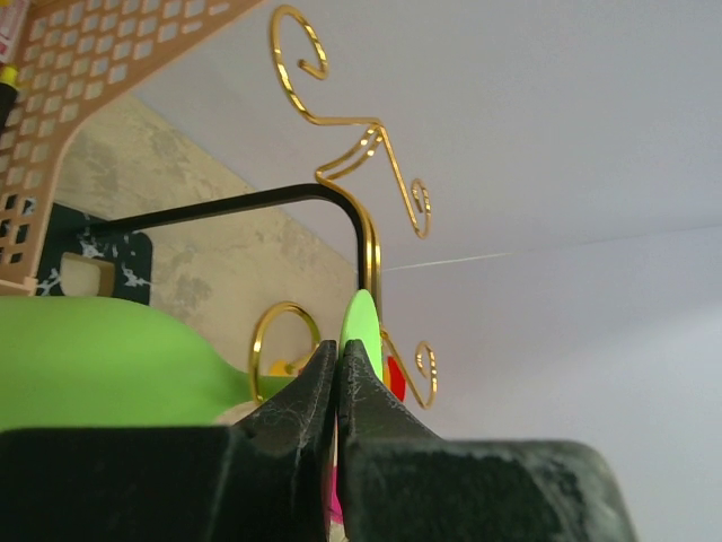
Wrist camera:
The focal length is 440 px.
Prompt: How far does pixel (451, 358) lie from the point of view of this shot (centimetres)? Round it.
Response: 97 cm.

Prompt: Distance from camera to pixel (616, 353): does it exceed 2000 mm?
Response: nope

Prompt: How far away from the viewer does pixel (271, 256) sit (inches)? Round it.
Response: Looks like 28 in.

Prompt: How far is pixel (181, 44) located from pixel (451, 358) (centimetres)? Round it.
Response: Roughly 83 cm in a straight line.

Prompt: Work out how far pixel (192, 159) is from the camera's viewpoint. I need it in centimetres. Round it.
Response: Somewhere near 56 cm.

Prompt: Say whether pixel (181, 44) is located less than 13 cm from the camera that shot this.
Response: nope

